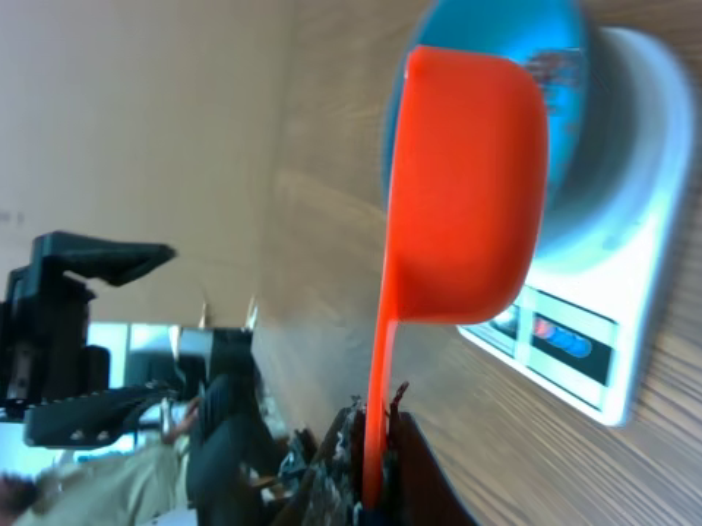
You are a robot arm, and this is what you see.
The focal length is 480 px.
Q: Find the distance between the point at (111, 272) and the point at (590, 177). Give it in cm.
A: 33 cm or so.
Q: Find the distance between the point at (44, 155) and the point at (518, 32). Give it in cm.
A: 87 cm or so.
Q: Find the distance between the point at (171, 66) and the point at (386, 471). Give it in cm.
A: 97 cm or so.
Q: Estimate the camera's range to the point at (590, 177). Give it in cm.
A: About 20 cm from the camera.
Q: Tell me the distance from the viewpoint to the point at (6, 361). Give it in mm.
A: About 311 mm.
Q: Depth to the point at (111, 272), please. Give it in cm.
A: It's roughly 36 cm from the lens.
